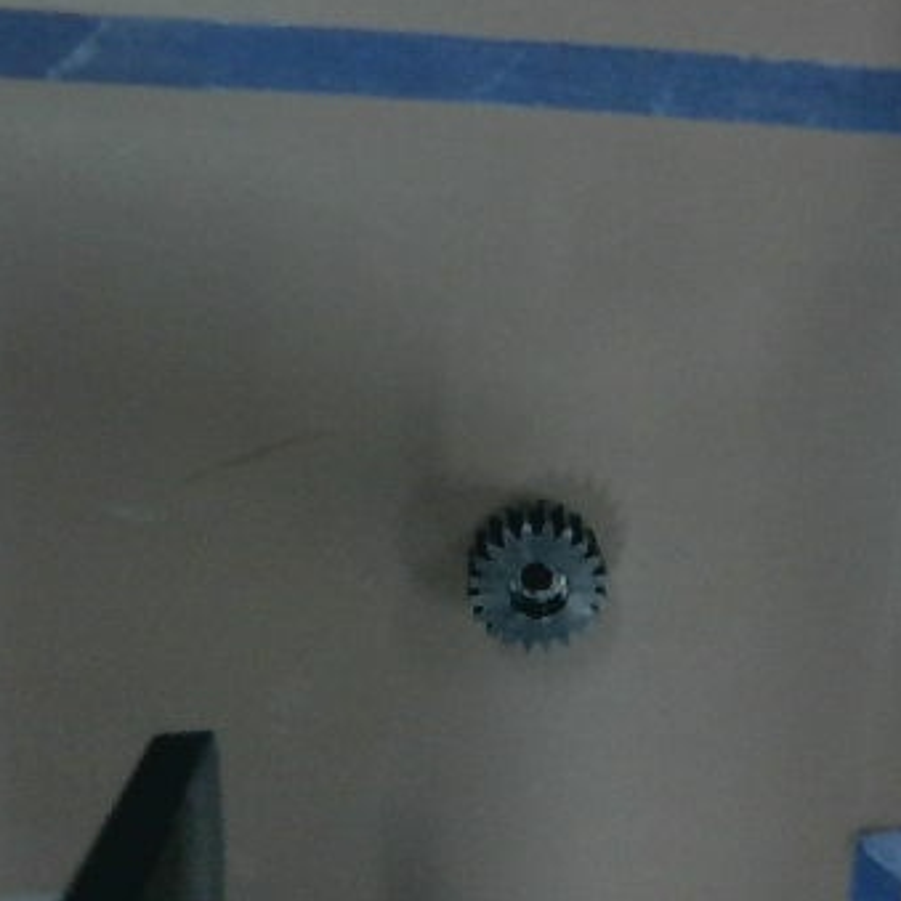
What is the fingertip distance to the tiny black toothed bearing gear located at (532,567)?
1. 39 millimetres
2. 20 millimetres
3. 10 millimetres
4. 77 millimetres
1
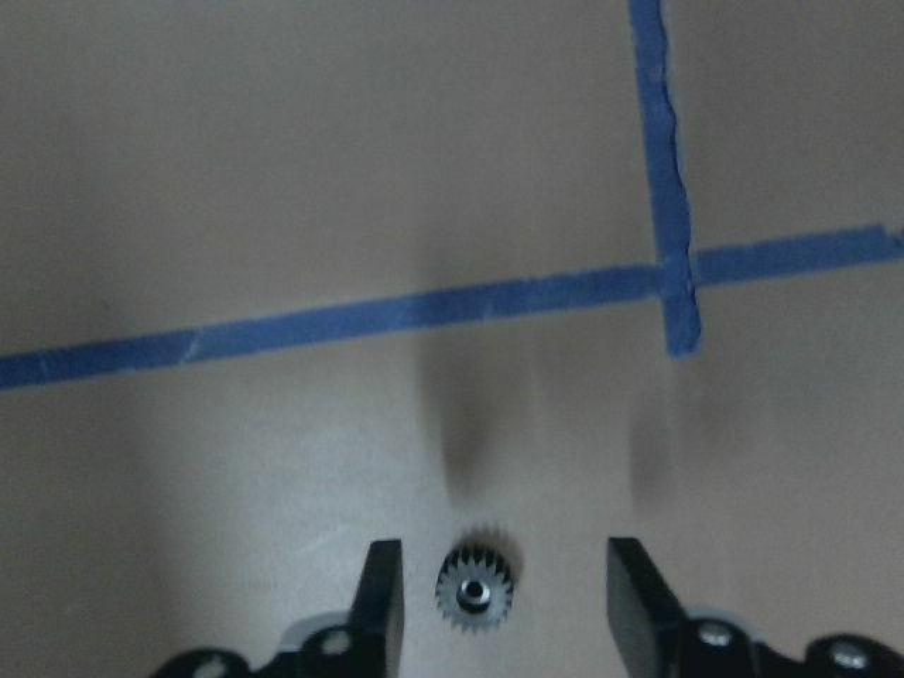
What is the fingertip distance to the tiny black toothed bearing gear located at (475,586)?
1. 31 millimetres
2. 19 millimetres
1
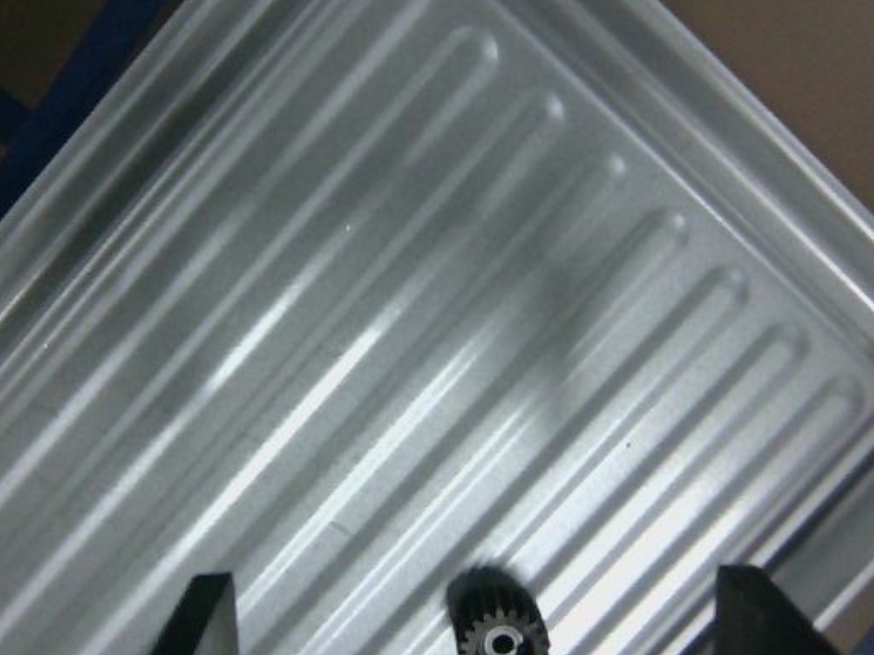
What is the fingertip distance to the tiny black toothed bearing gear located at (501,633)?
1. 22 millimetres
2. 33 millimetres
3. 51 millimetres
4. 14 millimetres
2
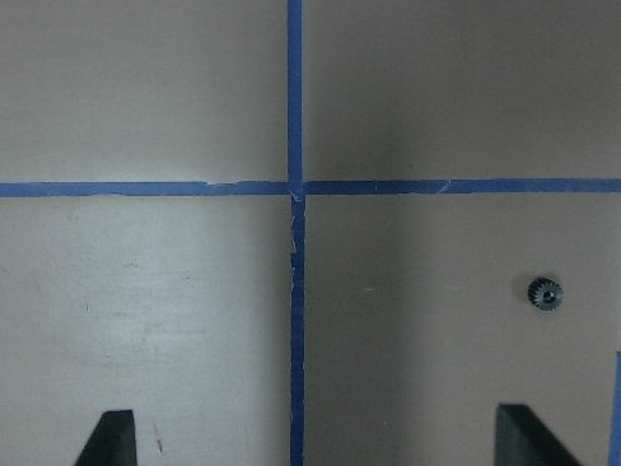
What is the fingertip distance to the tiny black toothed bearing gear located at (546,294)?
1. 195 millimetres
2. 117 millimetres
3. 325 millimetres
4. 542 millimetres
3
